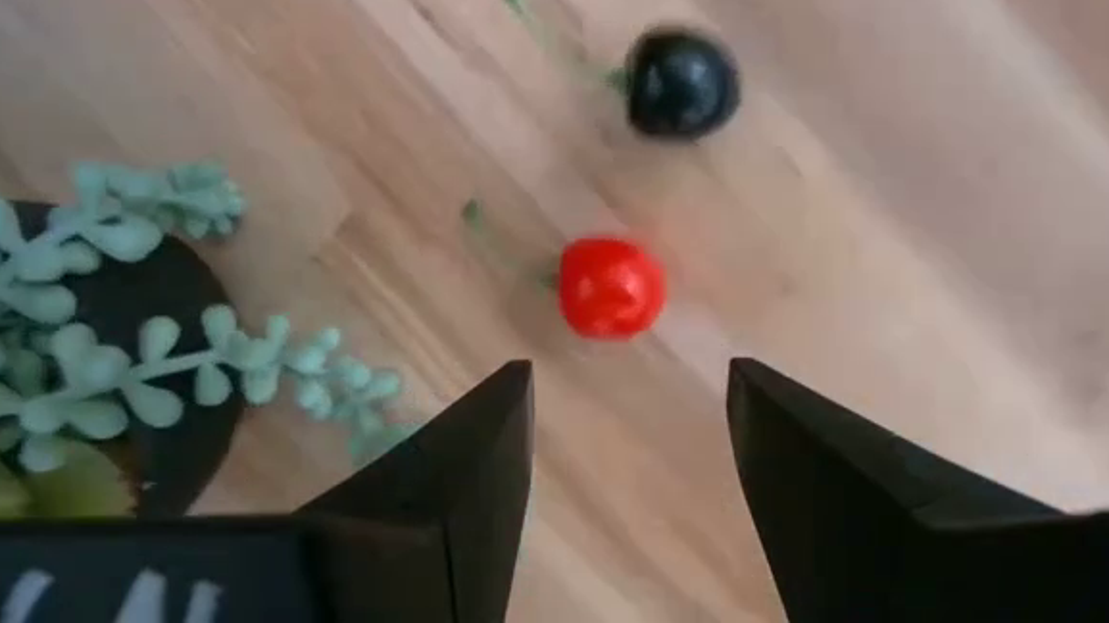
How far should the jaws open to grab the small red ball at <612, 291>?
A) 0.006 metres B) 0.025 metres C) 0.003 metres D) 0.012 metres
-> B) 0.025 metres
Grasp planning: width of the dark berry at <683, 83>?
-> 0.024 metres
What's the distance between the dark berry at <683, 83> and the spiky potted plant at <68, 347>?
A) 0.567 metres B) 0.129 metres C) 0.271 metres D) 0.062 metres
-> B) 0.129 metres
